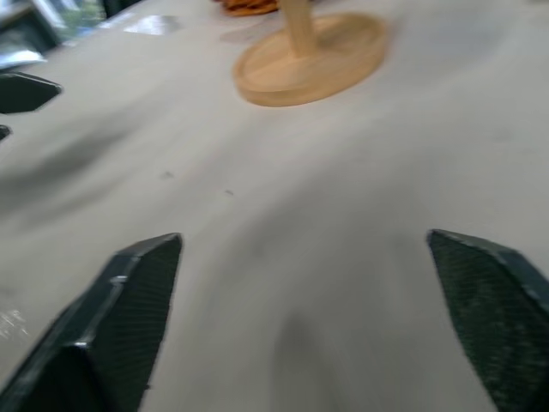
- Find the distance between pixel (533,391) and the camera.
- approx. 6.6 cm
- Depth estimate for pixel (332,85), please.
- approx. 22.4 cm
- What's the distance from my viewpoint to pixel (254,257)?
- approx. 14.9 cm
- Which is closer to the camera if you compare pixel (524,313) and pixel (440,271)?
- pixel (524,313)
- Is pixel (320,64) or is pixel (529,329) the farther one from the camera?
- pixel (320,64)
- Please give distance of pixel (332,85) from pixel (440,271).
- approx. 16.4 cm
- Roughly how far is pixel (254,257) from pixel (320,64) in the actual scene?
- approx. 15.7 cm
